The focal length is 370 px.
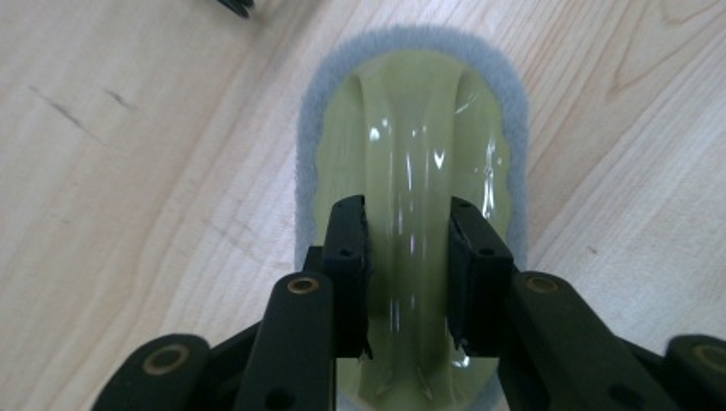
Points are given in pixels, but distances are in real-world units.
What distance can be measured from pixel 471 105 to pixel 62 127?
18.1cm

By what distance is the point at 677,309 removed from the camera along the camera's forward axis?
141 millimetres

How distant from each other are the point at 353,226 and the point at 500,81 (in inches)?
3.74

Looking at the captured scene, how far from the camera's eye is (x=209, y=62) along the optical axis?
0.159 metres

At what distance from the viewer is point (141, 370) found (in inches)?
2.14

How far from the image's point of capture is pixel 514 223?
0.147 m

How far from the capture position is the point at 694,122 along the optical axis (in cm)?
13.4

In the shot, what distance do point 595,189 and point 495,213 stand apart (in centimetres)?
4.9

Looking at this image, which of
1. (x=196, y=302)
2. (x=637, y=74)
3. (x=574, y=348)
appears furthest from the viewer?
(x=196, y=302)

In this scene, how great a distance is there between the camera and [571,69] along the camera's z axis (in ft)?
0.457

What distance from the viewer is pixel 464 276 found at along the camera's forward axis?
3.12 inches

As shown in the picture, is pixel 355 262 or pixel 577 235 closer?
pixel 355 262

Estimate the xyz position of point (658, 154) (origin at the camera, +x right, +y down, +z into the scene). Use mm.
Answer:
(110, -19, 137)

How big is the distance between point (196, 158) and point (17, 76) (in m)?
0.093

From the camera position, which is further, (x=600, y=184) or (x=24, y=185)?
(x=24, y=185)

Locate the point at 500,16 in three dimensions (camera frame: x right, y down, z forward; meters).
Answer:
(0.053, -0.073, 0.142)

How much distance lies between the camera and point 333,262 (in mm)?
75
